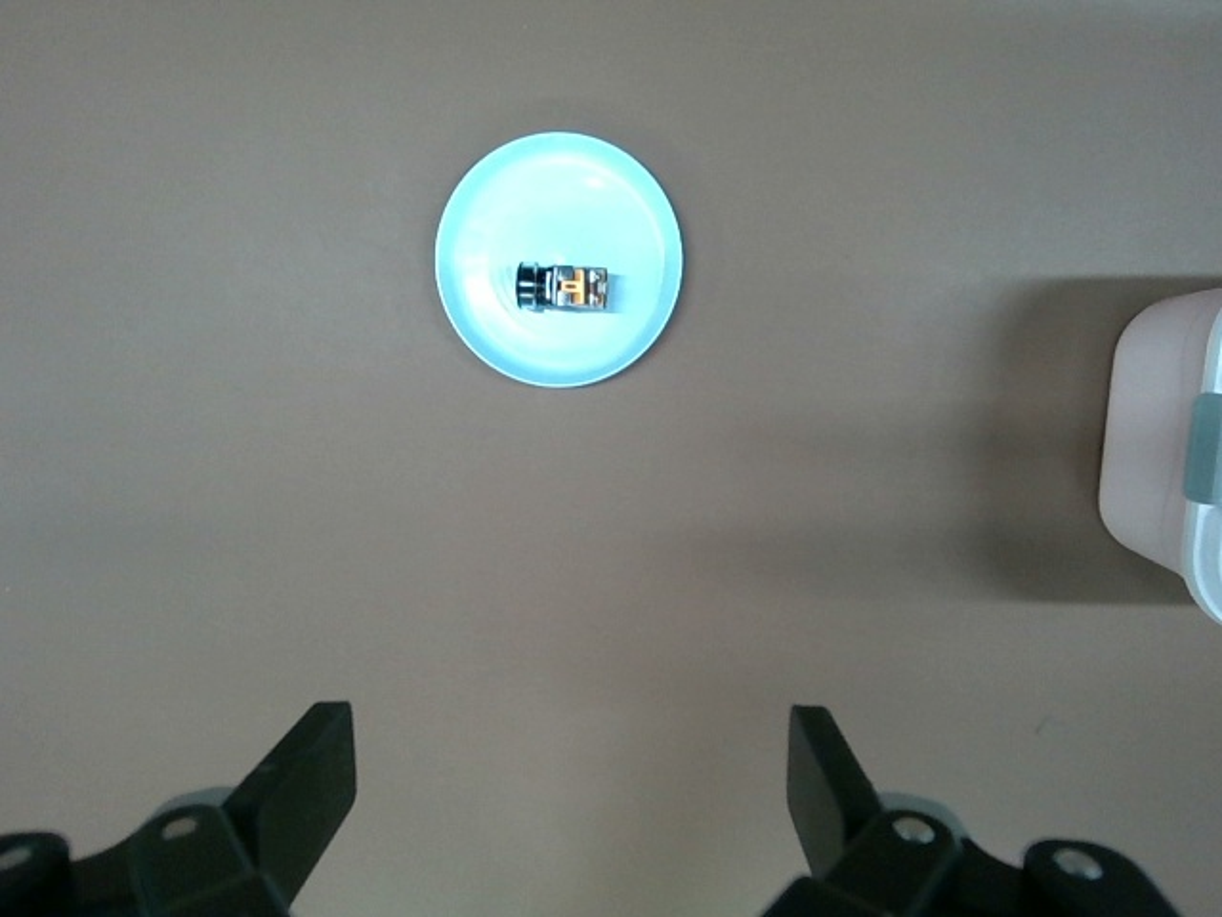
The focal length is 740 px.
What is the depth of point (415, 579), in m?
0.610
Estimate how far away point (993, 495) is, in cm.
58.5
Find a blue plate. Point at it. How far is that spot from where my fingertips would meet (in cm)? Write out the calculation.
Where the fingertips would meet: at (570, 746), depth ≈ 16.4 cm
Blue plate: at (548, 199), depth ≈ 55.6 cm
Forward = object depth - fingertip depth = 55.6 - 16.4 = 39.2 cm
Right of the fingertips ≈ -4.1 cm
Down from the fingertips ≈ -26.3 cm
Distance = sqrt(forward^2 + right^2 + down^2) = sqrt(39.2^2 + (-4.1)^2 + (-26.3)^2) = 47.4 cm
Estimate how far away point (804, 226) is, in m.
0.558
